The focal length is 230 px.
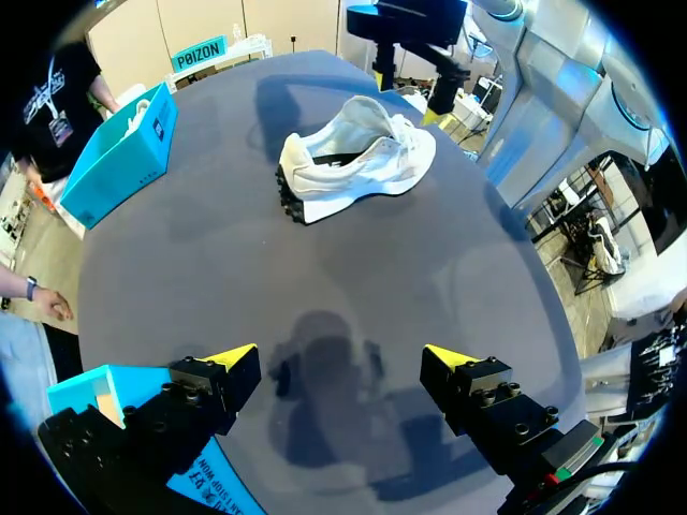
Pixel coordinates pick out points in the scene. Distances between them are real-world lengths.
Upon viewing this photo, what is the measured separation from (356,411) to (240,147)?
19.65 inches

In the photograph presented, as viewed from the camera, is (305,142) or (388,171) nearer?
(305,142)

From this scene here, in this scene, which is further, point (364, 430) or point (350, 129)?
point (350, 129)

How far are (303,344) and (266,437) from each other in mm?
137

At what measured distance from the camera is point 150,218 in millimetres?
318

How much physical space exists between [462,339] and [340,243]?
0.221 metres

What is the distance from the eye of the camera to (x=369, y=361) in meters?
0.258

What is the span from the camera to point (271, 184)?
0.353 meters

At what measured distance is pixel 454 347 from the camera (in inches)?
10.54

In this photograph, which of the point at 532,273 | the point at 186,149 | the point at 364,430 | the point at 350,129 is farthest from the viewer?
the point at 186,149

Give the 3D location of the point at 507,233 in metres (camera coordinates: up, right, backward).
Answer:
(0.056, 0.315, -0.347)

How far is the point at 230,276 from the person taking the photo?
0.946 ft

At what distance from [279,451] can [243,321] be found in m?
0.180

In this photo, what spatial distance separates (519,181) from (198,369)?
0.870m

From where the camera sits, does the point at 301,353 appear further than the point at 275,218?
No

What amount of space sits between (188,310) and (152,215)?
0.743 feet

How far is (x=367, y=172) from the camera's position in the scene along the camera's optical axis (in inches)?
10.96

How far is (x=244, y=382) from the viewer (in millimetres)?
85

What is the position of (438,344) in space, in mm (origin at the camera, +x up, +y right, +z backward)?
(-109, 129, -269)

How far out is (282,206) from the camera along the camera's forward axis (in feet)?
1.100

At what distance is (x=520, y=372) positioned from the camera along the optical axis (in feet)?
0.824

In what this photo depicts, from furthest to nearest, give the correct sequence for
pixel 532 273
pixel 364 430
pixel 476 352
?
pixel 532 273 → pixel 476 352 → pixel 364 430

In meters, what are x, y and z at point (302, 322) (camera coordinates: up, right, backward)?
(-0.074, -0.049, -0.272)
